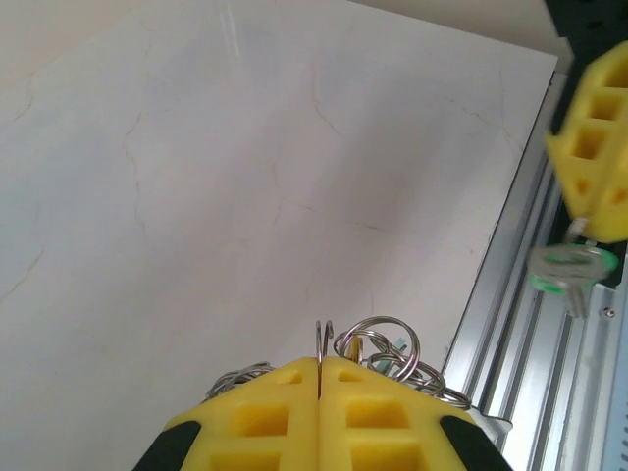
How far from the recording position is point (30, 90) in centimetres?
56.7

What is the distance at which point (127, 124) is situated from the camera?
52.4 centimetres

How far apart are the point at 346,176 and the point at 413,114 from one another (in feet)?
0.480

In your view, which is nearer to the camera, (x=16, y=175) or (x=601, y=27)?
(x=601, y=27)

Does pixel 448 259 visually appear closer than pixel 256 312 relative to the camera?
No

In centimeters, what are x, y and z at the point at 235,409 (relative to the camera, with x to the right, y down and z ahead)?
(-1.4, 3.2, 7.0)

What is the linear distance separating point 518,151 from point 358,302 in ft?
0.970

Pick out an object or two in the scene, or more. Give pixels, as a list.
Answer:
- wire (325, 336)

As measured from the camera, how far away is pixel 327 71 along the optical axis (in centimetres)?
58.0

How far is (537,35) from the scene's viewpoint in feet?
2.002

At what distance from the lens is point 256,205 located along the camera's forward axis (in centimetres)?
44.5

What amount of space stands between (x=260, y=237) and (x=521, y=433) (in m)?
0.300

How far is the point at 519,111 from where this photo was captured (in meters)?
0.526

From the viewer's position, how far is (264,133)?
20.06 inches

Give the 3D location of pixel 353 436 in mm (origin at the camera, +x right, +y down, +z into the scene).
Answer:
(6, 32, 61)

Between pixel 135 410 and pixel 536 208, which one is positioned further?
pixel 536 208

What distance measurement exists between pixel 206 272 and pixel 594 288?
392 millimetres

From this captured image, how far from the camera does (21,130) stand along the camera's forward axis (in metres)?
0.522
